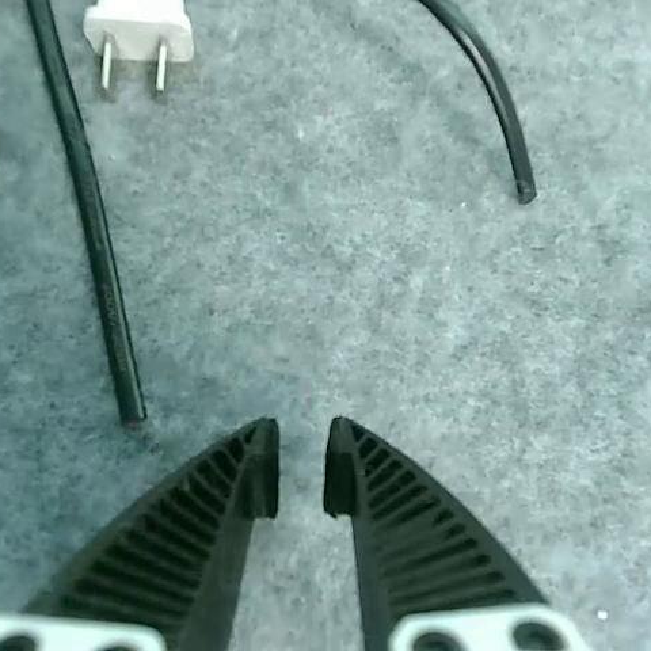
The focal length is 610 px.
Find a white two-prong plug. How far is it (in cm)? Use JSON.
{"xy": [125, 30], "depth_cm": 14.2}
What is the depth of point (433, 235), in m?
0.15
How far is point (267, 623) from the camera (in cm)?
12.8
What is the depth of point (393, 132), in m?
0.16
